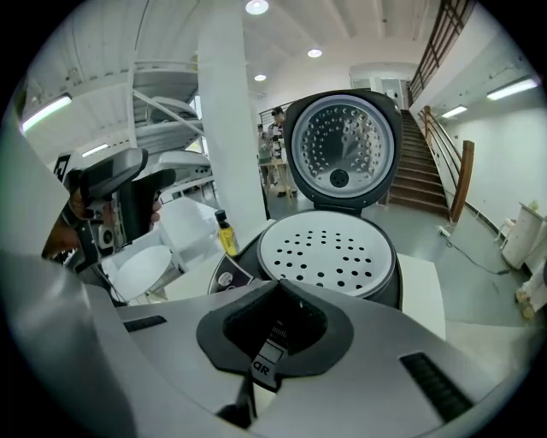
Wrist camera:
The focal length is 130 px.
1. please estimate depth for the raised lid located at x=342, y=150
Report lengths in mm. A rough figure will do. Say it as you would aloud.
Two hundred sixty millimetres
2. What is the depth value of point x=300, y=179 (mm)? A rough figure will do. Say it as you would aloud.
Three hundred thirty-five millimetres
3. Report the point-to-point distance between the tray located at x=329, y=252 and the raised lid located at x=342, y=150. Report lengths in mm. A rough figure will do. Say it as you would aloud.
Two hundred twenty-eight millimetres
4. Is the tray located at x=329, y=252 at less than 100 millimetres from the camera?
No
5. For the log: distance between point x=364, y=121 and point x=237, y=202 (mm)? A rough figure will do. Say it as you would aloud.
Eight hundred one millimetres
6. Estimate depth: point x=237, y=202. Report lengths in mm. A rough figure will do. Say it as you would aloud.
Eight hundred forty-seven millimetres
